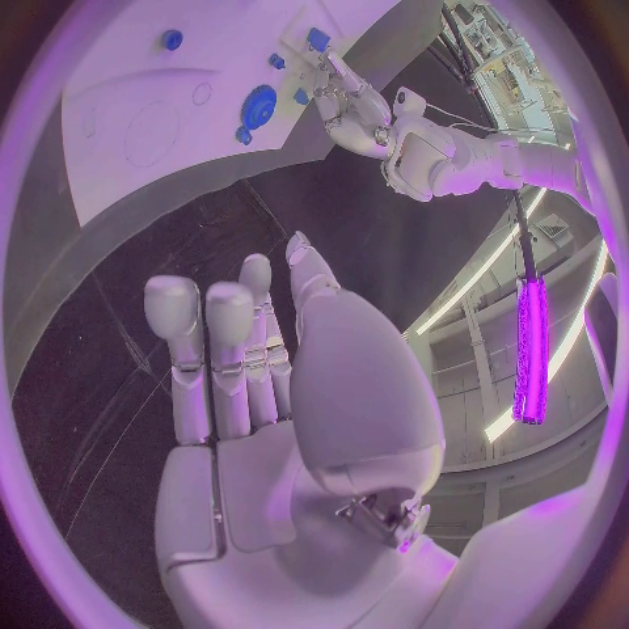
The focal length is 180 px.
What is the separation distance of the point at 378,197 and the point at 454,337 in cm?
252.8

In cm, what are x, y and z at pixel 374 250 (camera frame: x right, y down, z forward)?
(40.5, -31.1, 101.5)

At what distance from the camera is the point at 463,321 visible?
6.897ft

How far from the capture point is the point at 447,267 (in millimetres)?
966

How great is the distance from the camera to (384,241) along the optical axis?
97.5 centimetres

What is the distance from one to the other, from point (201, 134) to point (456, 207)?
1246 millimetres

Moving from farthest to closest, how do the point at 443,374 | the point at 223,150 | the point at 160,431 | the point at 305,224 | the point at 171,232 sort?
1. the point at 443,374
2. the point at 305,224
3. the point at 171,232
4. the point at 160,431
5. the point at 223,150

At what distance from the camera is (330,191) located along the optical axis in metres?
0.87

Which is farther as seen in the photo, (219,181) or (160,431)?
(160,431)

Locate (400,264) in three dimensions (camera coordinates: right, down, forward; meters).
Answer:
(0.588, -0.256, 1.021)

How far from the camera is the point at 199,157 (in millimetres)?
183

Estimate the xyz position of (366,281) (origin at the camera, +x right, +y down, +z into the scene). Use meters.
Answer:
(0.383, -0.174, 1.119)

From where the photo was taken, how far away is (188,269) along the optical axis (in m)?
0.66

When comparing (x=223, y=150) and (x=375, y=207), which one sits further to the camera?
(x=375, y=207)

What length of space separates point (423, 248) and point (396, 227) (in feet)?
0.73

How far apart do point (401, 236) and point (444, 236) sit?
30.6 centimetres

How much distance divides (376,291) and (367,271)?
13.6 centimetres

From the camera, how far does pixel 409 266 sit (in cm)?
101.7

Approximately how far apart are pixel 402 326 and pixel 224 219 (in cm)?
131.4

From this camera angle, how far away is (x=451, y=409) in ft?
6.64

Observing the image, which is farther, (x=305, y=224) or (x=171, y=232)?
(x=305, y=224)

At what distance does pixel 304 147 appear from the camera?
43.8 centimetres

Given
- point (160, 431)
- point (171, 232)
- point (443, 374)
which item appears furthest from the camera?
point (443, 374)
